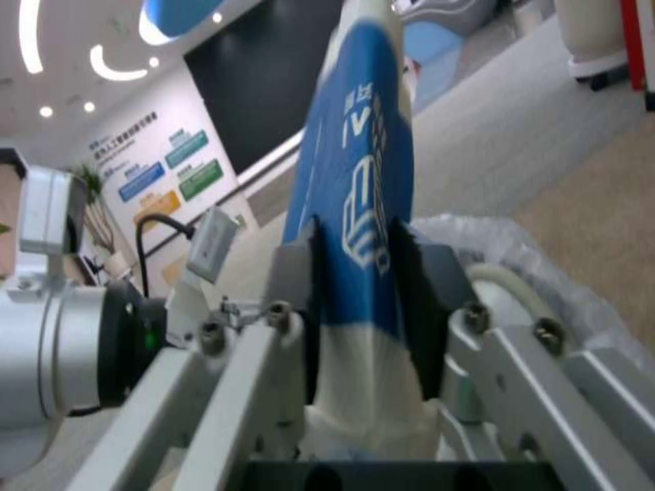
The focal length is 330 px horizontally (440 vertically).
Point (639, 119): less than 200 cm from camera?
Yes.
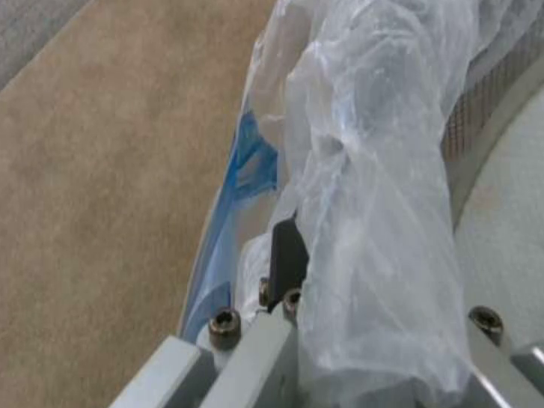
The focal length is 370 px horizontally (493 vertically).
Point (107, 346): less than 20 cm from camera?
No.
